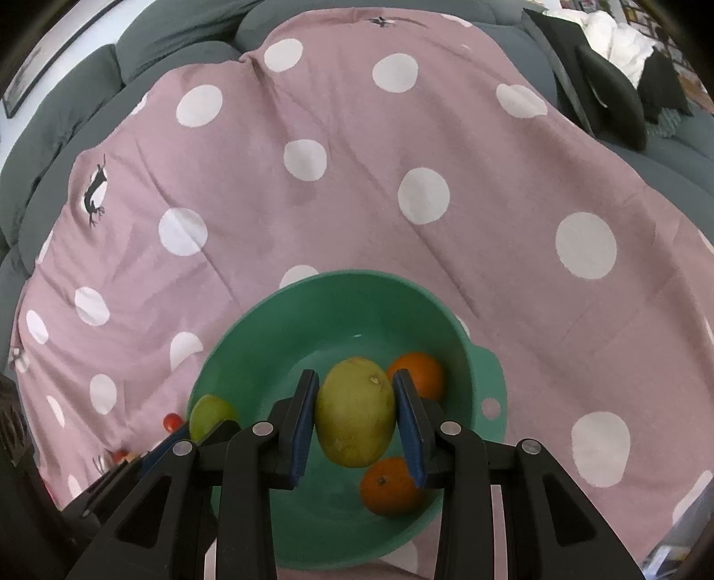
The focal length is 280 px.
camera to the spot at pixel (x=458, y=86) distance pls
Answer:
0.246m.
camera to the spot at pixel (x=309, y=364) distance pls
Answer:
0.254m.
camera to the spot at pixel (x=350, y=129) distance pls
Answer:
0.314m.
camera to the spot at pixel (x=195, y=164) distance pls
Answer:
0.274m.
